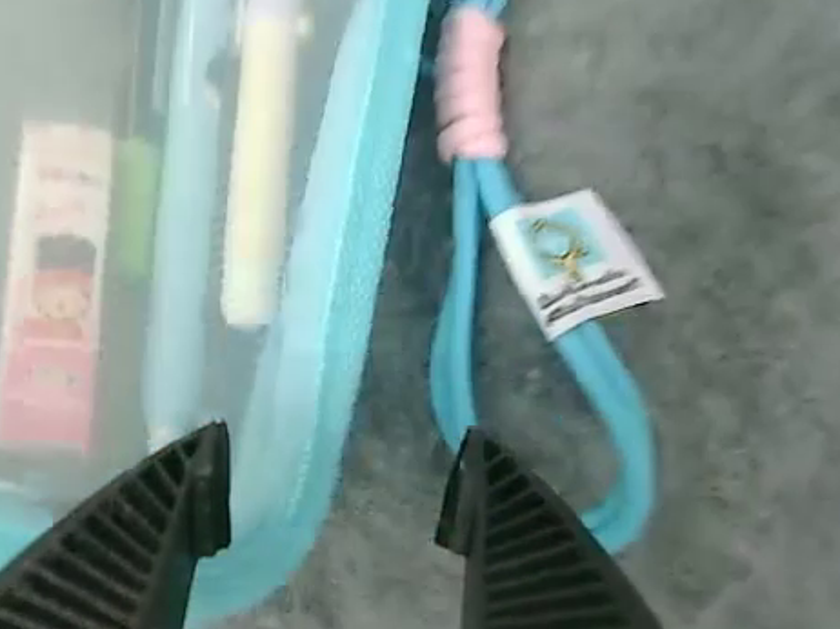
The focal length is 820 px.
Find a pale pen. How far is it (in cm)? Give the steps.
Position in the image: (260, 106)
Opposite edges: (238, 105), (296, 110)
Size in the image = √((296 - 238)² + (110 - 105)²) = 58 px
Actual size ≈ 1.3 cm
Distance from the camera = focal length · actual size / size in the image = 820 · 1.3 / 58 = 18.4 cm
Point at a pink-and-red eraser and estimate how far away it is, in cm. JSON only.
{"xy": [51, 279], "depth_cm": 17.8}
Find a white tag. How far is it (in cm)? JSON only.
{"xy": [573, 264], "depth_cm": 18.6}
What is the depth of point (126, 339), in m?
0.17
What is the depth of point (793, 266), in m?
0.20
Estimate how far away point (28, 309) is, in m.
0.18
